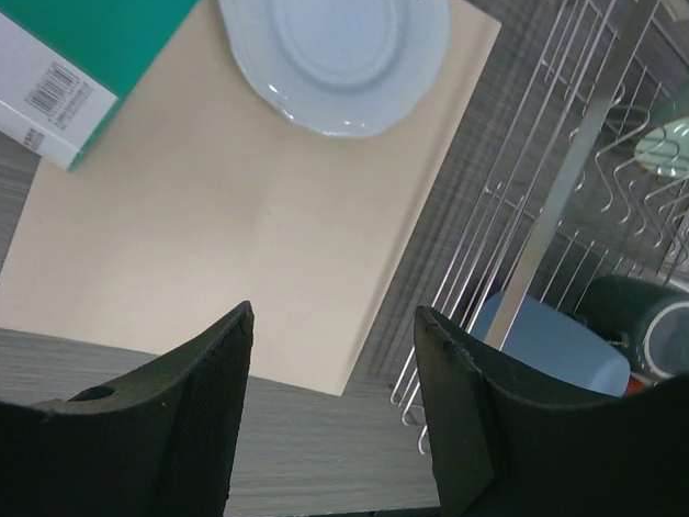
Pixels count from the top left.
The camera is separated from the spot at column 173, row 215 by 264mm.
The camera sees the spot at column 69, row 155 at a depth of 223mm.
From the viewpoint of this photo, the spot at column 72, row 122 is 219mm away.
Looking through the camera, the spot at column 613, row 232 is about 478mm away.
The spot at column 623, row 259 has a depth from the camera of 502mm.
